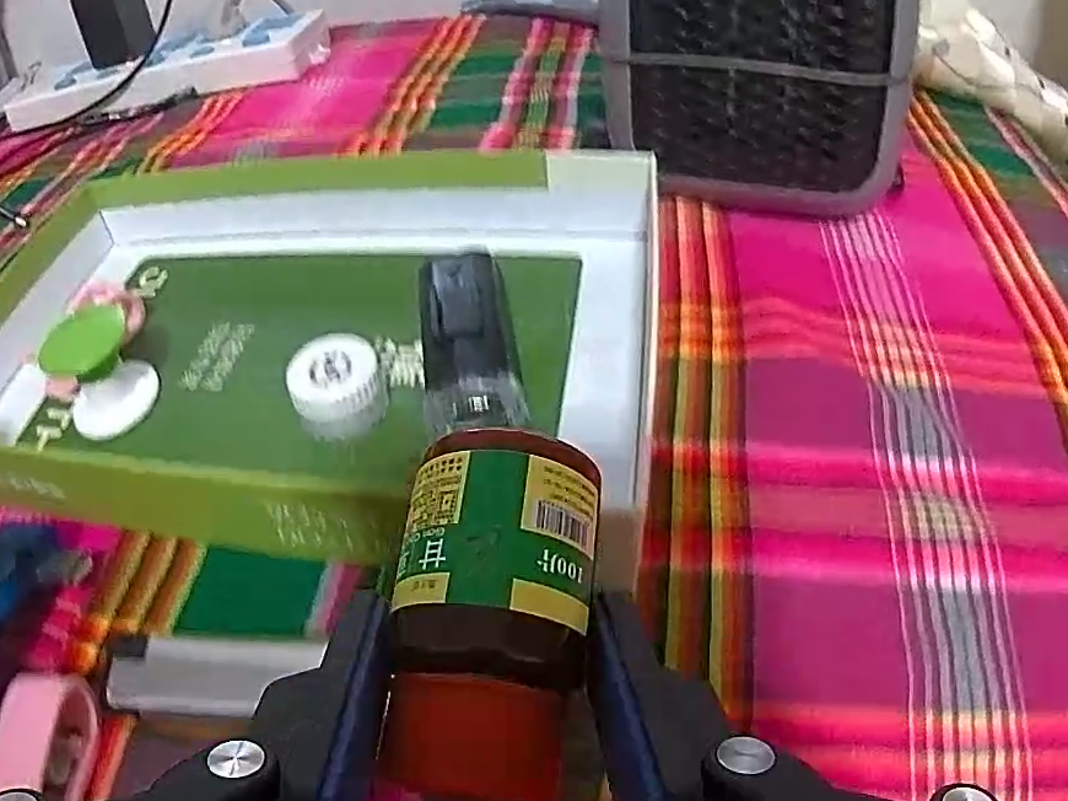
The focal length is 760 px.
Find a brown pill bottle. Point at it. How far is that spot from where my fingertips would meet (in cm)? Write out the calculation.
Where the fingertips would meet: at (487, 632), depth ≈ 12.9 cm
Brown pill bottle: at (495, 562), depth ≈ 10.4 cm
Ahead = object depth - fingertip depth = 10.4 - 12.9 = -2.5 cm
Right of the fingertips ≈ 0.1 cm
Down from the fingertips ≈ -1.7 cm
Total distance = √(ahead² + right² + down²) = √((-2.5)² + 0.1² + (-1.7)²) = 3.0 cm
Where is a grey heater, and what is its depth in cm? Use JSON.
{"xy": [761, 1], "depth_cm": 21.0}
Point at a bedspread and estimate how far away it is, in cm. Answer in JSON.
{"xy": [951, 533], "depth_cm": 17.0}
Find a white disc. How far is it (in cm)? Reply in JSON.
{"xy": [106, 406], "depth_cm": 23.2}
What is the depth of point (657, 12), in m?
0.226
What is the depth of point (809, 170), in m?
0.244
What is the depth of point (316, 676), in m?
0.093
